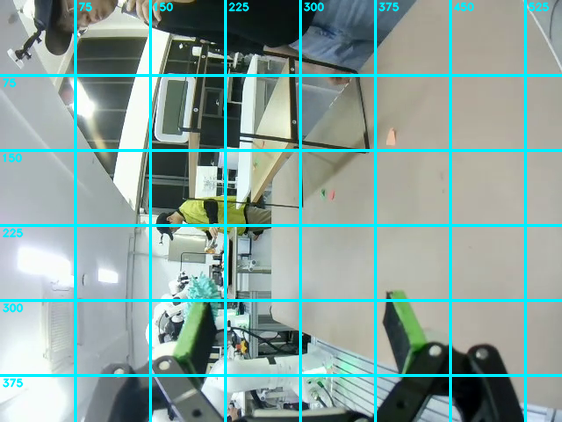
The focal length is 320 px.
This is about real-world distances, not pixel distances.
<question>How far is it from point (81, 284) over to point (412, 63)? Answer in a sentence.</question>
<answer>distance from point (81, 284) to point (412, 63) is roughly 3.80 meters</answer>
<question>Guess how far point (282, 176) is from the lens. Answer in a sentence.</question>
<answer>The distance from the camera to point (282, 176) is 1.21 meters.</answer>
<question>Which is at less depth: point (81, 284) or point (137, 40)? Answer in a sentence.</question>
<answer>Of point (81, 284) and point (137, 40), nearest the camera position is point (81, 284).</answer>
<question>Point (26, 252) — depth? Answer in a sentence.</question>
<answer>Looking through the camera, point (26, 252) is about 1.97 meters away.</answer>
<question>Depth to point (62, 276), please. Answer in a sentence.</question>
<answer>Point (62, 276) lies at roughly 2.63 meters from the camera.</answer>
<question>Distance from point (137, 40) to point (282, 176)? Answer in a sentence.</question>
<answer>Going straight from point (282, 176) to point (137, 40) covers 5.51 meters.</answer>
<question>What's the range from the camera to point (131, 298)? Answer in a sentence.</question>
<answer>From the viewpoint of this photo, point (131, 298) is 4.90 meters away.</answer>
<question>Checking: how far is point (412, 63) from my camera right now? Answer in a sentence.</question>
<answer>From where the picture was taken, point (412, 63) is about 0.45 meters away.</answer>
